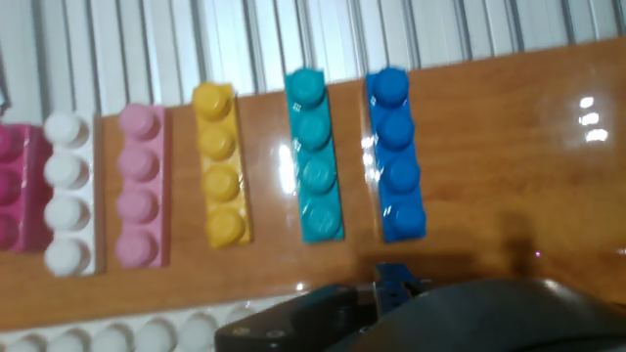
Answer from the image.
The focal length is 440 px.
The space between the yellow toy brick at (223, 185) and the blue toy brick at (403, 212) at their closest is 0.101 m.
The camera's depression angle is 84°.
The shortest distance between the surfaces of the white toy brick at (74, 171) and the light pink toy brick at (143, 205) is 0.021 m.
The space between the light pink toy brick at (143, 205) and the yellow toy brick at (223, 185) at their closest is 0.024 m.
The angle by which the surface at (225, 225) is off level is 4°.
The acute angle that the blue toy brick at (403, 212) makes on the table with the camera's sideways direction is 84°.
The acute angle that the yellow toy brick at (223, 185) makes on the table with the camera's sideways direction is 82°.
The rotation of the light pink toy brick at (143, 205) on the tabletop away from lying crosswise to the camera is 90°.
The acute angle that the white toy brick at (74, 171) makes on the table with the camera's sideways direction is 88°.
